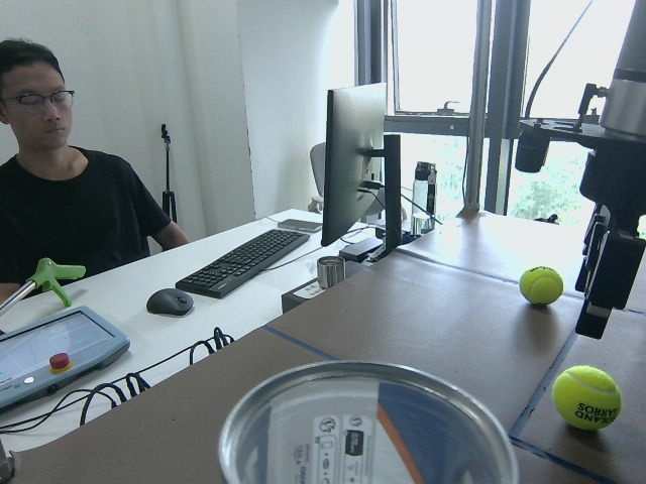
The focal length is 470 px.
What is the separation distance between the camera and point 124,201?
1.425m

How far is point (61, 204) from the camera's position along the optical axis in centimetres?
128.1

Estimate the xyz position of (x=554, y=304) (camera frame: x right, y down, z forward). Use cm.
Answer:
(39.1, 10.0, 79.5)

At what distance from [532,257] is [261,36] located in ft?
5.662

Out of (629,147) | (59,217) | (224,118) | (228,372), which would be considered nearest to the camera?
(629,147)

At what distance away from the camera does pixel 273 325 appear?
0.757m

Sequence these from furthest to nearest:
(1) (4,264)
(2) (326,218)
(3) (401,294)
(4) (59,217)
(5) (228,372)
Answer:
(4) (59,217)
(1) (4,264)
(2) (326,218)
(3) (401,294)
(5) (228,372)

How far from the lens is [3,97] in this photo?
44.76 inches

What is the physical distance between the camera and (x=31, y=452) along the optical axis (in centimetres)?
50.7

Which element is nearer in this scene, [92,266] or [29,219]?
[29,219]

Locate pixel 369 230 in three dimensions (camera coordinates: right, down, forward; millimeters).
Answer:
(146, -46, 1483)

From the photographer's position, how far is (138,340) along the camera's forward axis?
0.918 meters

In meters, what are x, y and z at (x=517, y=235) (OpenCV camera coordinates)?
(0.465, -0.023, 1.127)

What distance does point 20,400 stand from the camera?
733mm

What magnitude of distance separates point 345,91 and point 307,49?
1.665 meters

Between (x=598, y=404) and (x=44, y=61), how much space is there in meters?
1.344

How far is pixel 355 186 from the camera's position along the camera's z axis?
43.45 inches

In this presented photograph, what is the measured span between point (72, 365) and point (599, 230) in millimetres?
801

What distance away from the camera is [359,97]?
1.053 m

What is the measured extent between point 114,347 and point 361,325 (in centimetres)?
45.3

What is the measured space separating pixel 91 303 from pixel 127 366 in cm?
31.7

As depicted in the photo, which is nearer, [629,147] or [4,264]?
[629,147]

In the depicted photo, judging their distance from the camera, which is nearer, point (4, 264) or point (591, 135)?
point (591, 135)
